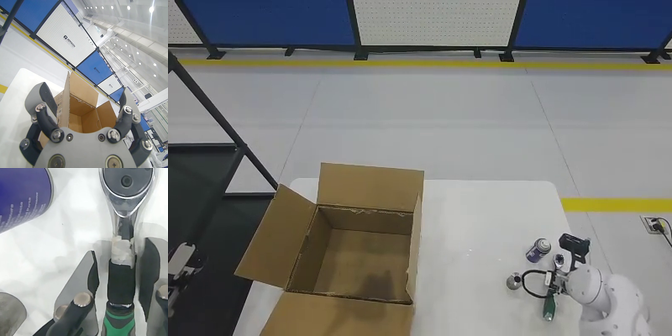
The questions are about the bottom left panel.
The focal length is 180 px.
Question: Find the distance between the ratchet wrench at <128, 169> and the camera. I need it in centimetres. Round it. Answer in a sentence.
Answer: The distance from the camera to the ratchet wrench at <128, 169> is 9 centimetres.

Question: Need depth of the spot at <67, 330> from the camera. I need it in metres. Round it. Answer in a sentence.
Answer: Seen from the camera, the spot at <67, 330> lies at a depth of 0.08 metres.

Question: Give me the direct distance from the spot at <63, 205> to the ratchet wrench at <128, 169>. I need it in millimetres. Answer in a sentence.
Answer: The vector from the spot at <63, 205> to the ratchet wrench at <128, 169> has a length of 58 millimetres.

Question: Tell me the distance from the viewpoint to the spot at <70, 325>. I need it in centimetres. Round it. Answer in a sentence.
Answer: From the viewpoint of this photo, the spot at <70, 325> is 8 centimetres away.

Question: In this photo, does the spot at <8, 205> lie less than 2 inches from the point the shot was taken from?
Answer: Nope

